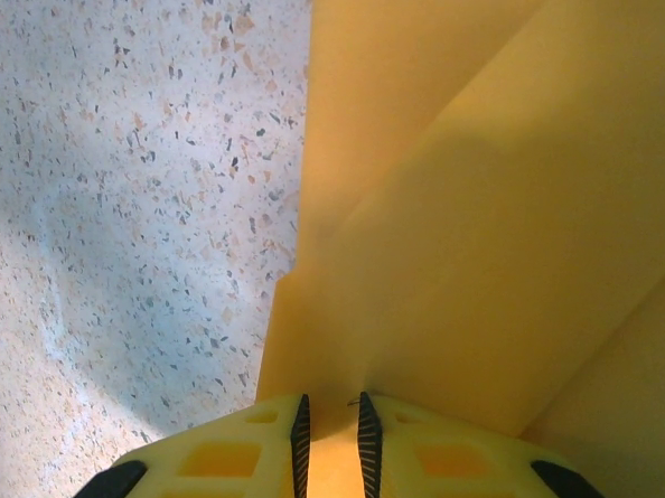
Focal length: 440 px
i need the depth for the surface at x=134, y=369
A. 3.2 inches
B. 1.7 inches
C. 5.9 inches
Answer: C
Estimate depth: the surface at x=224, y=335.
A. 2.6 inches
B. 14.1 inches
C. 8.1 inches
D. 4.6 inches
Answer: D
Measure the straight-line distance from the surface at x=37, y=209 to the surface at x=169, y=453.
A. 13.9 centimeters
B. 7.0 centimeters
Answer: A
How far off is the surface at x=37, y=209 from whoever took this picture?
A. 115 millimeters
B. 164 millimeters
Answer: B
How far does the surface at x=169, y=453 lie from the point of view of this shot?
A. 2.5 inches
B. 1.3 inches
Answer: A
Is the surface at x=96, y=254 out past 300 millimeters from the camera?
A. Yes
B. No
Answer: B
